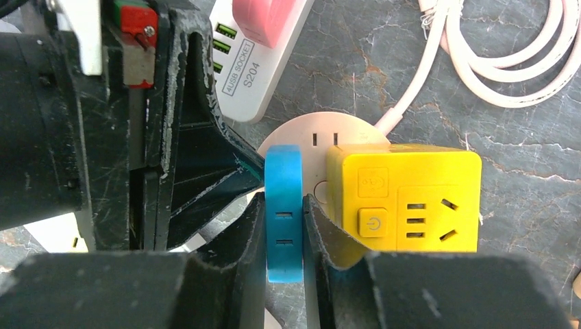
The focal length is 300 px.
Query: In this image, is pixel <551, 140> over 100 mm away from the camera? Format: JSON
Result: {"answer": true}
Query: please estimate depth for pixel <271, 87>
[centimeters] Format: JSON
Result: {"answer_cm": 18.9}
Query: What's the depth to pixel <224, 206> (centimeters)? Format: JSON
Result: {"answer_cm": 15.0}
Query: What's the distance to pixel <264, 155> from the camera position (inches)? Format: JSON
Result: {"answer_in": 7.4}
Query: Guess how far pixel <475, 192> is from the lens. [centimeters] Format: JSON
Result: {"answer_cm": 12.4}
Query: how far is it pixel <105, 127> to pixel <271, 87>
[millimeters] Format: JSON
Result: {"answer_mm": 131}
